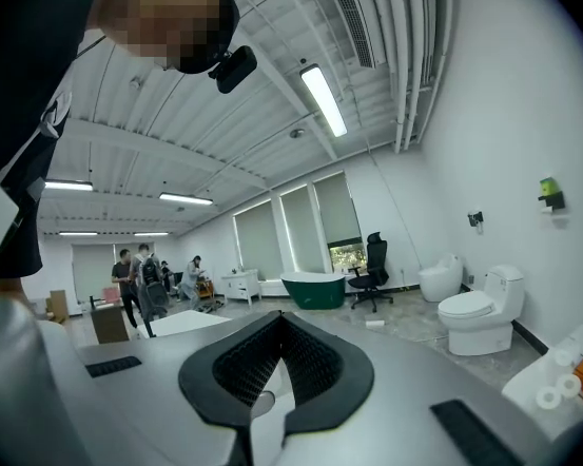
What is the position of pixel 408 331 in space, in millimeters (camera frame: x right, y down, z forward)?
(1283, 1057, 1358)

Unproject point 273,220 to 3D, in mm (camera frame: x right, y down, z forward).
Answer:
(-448, -305, 3967)

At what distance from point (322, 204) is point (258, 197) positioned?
1753 millimetres

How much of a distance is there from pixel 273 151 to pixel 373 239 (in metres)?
2.301

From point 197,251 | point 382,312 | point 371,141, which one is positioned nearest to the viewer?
point 382,312

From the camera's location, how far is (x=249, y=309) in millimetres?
3233

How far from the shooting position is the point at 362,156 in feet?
9.524

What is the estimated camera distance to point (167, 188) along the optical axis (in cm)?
276.0

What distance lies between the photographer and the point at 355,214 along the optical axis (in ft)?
9.760

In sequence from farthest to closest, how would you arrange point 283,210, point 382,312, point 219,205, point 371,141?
point 219,205, point 283,210, point 371,141, point 382,312

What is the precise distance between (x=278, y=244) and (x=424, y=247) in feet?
9.869

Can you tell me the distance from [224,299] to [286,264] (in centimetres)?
230.1

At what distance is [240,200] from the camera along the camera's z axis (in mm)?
4080

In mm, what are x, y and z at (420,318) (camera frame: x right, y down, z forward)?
(1554, 1016, 1494)

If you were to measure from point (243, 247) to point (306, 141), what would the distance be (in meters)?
3.237

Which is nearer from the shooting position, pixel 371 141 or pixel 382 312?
pixel 382 312

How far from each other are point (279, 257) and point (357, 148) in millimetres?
2924

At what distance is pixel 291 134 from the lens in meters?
1.780

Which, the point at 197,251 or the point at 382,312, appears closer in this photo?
the point at 382,312

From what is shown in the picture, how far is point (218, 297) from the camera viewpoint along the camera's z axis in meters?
4.534

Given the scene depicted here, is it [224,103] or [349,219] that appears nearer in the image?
[224,103]

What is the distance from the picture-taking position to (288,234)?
12.411 ft

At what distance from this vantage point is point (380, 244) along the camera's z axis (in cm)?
236.0
